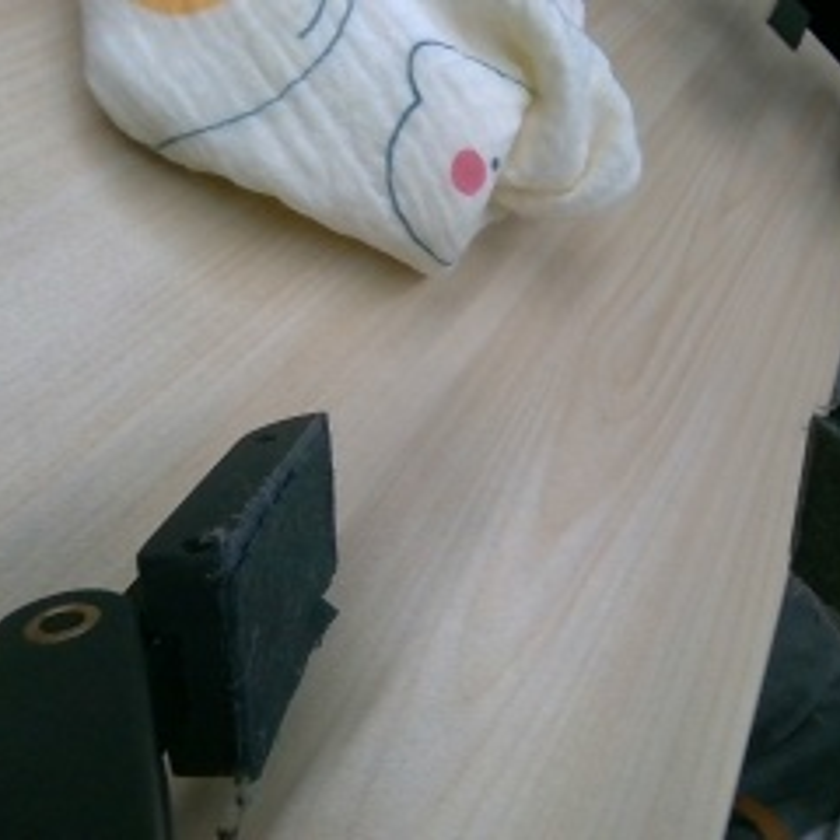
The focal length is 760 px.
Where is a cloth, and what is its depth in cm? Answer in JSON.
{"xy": [421, 117], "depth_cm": 15.1}
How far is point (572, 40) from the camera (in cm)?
16.4
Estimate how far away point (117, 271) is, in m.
0.14
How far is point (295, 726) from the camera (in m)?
0.13
